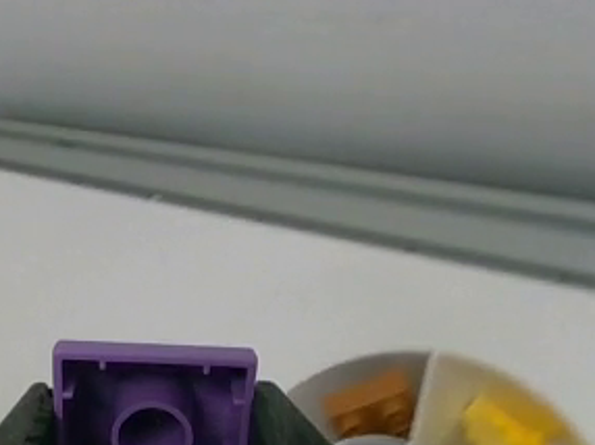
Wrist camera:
Along the optical axis, the point at x=130, y=84 is offset behind the point at x=448, y=377 by 0.28 metres.
In the comparison between the point at x=127, y=63 and the point at x=533, y=30, the closer to the camera is the point at x=533, y=30.
The z-distance from the camera to the point at x=288, y=423 is 0.12 metres.
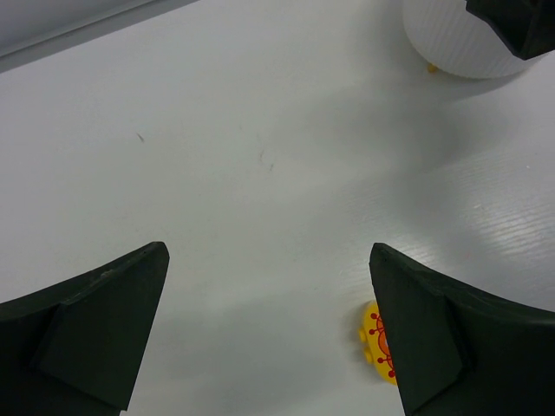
Along the optical axis, the point at x=8, y=102 is offset behind the point at x=229, y=179 by 0.07 metres.
In the comparison between the point at x=247, y=165 and the point at x=89, y=328, the closer to the camera is the point at x=89, y=328.
The z-distance from the camera to the point at x=434, y=328 is 0.09 metres.
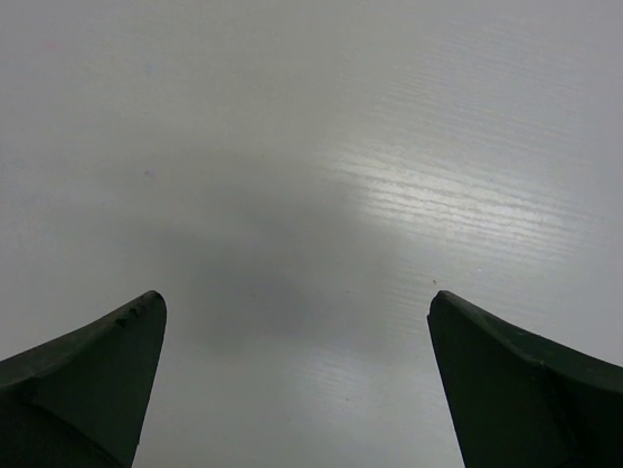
The z-distance from the camera to the point at x=609, y=222 is 0.27 metres.
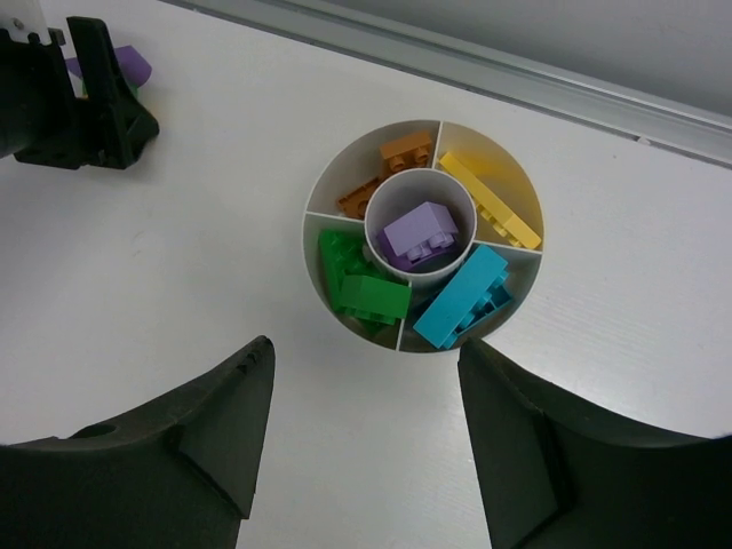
The z-distance from the camera to the point at x=502, y=195 is 0.30 metres.
